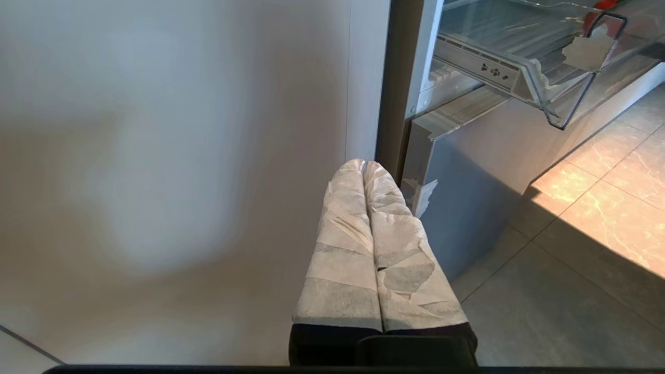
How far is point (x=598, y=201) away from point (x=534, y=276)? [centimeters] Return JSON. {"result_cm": 55.2}
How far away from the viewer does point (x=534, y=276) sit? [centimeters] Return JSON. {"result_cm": 121.7}
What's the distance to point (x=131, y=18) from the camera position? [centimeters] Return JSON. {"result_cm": 26.3}
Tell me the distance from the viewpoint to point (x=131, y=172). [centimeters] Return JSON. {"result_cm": 33.7}
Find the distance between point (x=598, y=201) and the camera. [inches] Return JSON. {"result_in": 57.3}
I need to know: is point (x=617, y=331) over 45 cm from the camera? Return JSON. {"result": true}
